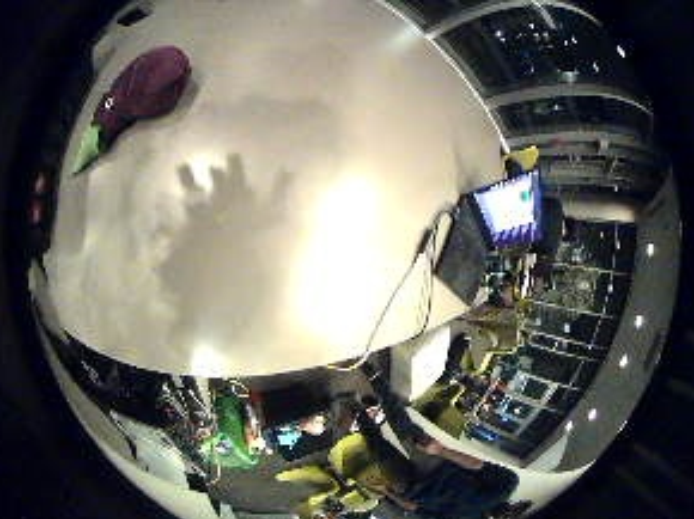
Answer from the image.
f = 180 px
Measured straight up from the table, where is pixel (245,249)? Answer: roughly 0.0 centimetres
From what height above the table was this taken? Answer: roughly 23.4 centimetres
